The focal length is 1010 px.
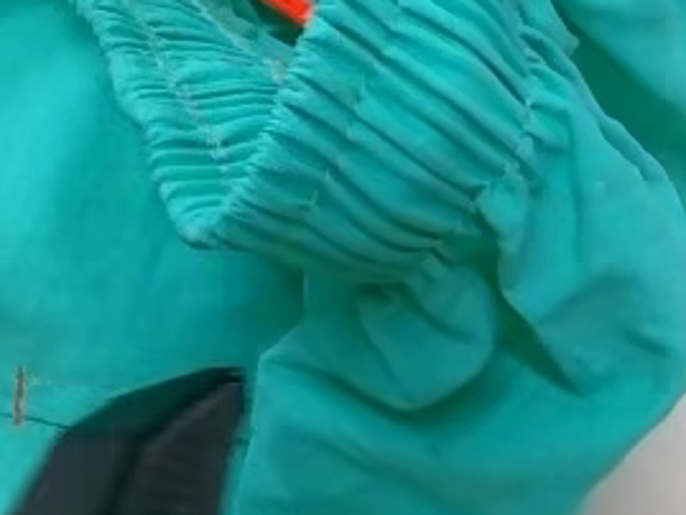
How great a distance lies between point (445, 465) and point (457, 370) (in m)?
0.014

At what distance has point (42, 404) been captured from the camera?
15.7cm

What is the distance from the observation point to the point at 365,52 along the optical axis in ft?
0.315

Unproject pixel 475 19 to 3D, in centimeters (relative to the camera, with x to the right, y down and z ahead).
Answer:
(1.4, -2.4, 10.2)

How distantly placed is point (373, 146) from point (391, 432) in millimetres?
48

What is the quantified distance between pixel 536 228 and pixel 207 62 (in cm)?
4.7

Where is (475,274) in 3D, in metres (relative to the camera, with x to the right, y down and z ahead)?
(0.016, 0.002, 0.120)

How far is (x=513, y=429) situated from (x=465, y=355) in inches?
0.54

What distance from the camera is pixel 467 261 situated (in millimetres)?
117

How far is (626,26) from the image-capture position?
0.135 metres

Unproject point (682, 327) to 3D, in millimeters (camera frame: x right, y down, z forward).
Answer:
(44, 9, 127)

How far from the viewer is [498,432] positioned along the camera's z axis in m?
0.130

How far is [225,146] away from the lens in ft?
0.386

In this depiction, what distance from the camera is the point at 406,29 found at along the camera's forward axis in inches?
3.84

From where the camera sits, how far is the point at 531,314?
121 mm

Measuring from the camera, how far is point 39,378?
15.7 cm

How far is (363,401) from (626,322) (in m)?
0.035
